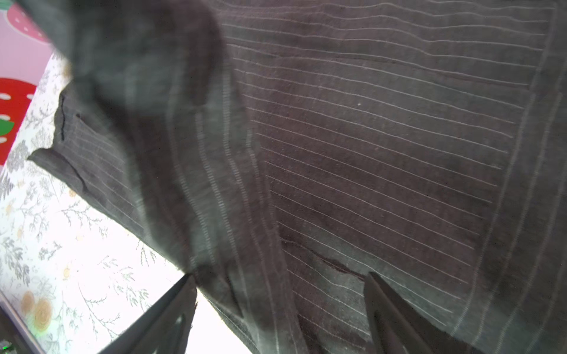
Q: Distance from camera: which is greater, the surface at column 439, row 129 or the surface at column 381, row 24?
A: the surface at column 381, row 24
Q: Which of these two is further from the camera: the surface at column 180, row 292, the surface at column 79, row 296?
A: the surface at column 79, row 296
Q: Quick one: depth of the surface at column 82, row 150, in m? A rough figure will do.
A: ~0.30 meters
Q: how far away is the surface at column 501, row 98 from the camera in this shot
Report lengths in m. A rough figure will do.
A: ~0.15 meters
